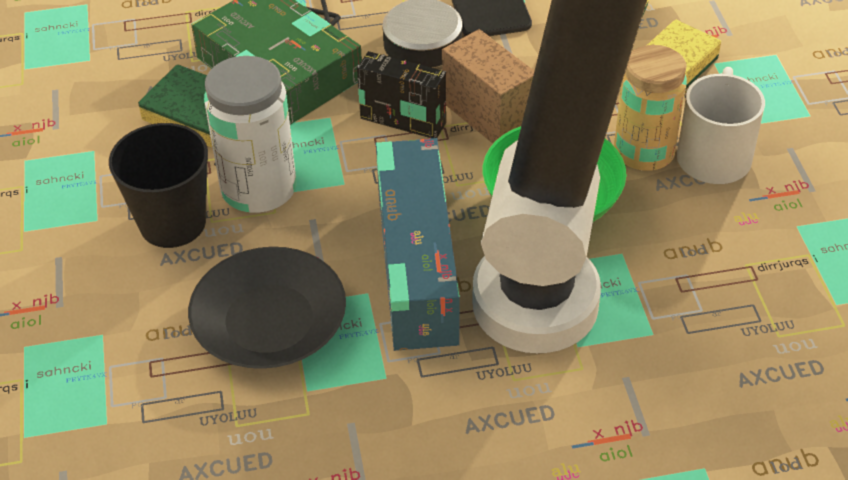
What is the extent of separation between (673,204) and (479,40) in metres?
0.255

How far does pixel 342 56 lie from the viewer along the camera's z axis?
1.436m

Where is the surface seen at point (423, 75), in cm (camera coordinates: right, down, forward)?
(0.0, -16.2, 137.9)

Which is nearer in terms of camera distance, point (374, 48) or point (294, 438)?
point (294, 438)

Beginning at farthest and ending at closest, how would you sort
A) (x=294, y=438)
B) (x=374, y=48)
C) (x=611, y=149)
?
(x=374, y=48)
(x=611, y=149)
(x=294, y=438)

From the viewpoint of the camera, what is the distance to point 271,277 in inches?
50.77

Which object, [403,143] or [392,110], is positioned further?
[392,110]

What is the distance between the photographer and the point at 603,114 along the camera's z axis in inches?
41.56

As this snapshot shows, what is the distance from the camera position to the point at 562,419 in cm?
118.7

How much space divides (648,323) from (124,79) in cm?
62.1

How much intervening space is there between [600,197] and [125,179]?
451 millimetres

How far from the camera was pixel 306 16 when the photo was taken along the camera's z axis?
1480 millimetres

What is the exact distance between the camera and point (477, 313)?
1247mm

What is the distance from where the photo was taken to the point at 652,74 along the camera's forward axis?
1.303m

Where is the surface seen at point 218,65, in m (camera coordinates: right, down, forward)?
(-0.189, -0.160, 1.283)

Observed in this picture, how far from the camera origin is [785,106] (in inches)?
56.89

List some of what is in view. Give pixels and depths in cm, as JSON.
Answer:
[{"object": "plate", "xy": [267, 307], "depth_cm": 127.0}]

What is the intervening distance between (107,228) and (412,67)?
1.103 ft
